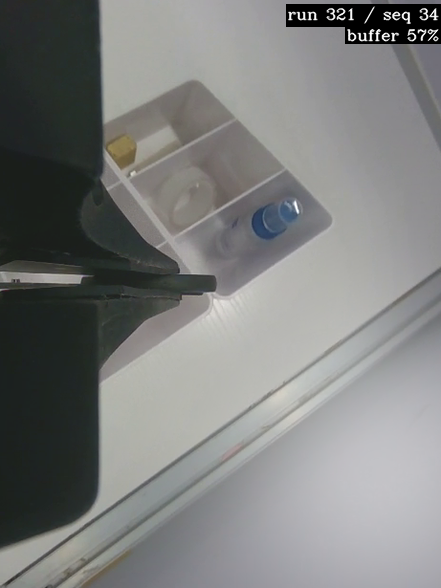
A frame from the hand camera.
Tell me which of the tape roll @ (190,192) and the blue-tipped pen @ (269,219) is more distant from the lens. the tape roll
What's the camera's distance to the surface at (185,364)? about 35.6 cm
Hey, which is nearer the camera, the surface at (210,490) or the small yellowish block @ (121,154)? the small yellowish block @ (121,154)
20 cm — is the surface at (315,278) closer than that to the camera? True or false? false
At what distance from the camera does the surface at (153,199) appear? about 32.0 cm
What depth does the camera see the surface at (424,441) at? about 31.1 cm
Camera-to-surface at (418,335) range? about 45.7 cm
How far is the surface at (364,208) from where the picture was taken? about 40.8 cm
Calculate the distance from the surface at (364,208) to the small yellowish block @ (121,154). about 25.8 cm
